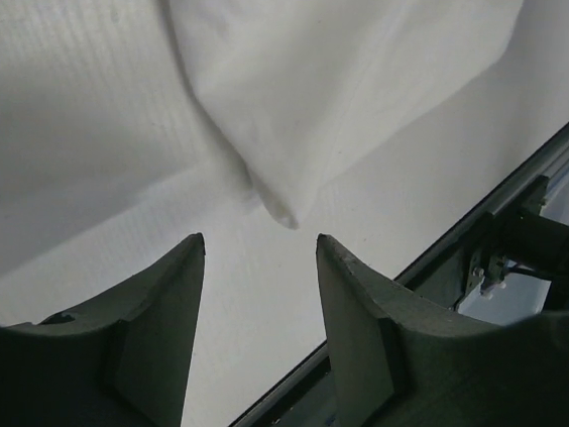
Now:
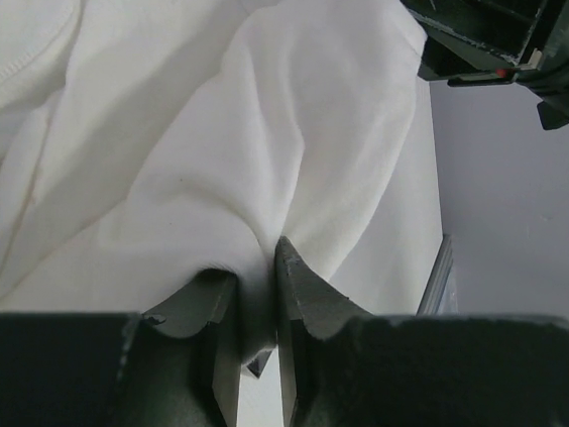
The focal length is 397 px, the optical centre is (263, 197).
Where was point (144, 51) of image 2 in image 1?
out of view
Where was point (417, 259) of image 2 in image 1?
[566, 70]
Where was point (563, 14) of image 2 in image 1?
out of view
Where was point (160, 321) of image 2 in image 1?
on the gripper
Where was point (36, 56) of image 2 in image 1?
out of view
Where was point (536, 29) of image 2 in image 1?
out of view
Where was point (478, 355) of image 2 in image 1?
on the gripper
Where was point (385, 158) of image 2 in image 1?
out of view
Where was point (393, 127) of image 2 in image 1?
out of view
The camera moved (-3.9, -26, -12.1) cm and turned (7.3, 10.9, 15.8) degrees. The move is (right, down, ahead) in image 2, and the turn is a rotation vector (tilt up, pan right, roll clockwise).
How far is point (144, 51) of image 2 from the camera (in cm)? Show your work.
Same point in image 1: out of view, so can't triangulate
Depth by eye ≈ 19.2 cm
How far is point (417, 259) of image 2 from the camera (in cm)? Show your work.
Same point in image 1: (566, 70)
Lens distortion: small
Corrected for the turn = (566, 70) rotated by (-7.3, -10.9, -15.8) degrees = (421, 77)
Disparity in y = 77 − 259 = -182 px
Pixels from centre = 77 − 197 = -120 px
Depth = (focal length × move down − pixels from centre × move ahead) ÷ disparity = (397 × (-26) − (-120) × (-12.1)) ÷ (-182) = (-10322 − 1452) ÷ (-182) = -11774 ÷ (-182) = 64.7 cm
